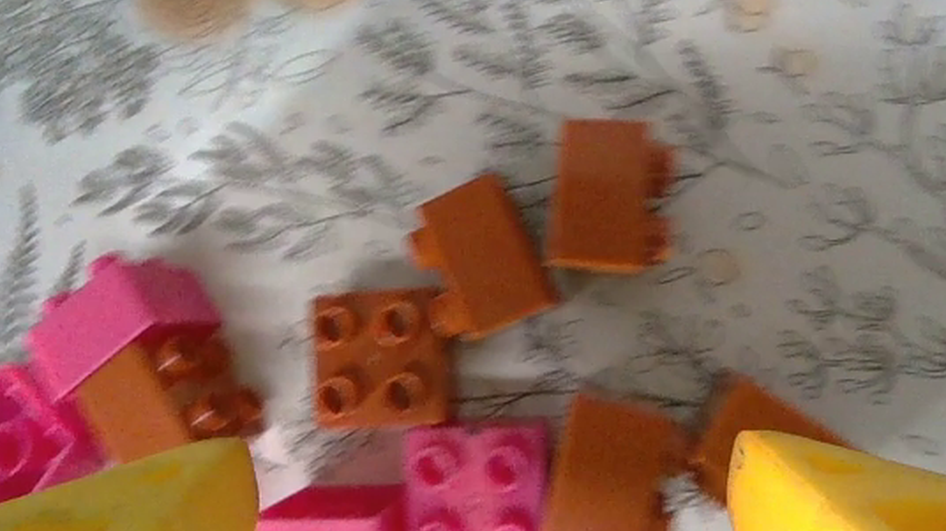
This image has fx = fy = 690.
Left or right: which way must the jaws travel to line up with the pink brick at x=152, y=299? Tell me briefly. My answer: left.
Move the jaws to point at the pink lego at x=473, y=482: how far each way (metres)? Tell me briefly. Just 0.003 meters to the left and 0.047 meters down.
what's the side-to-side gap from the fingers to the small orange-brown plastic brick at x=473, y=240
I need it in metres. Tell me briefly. Probably 0.003 meters to the left.
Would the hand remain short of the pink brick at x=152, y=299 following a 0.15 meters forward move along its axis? No.
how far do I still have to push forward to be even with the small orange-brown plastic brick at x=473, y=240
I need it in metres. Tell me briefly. Roughly 0.062 meters.
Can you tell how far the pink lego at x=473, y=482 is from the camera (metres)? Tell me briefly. Depth: 0.151 meters.
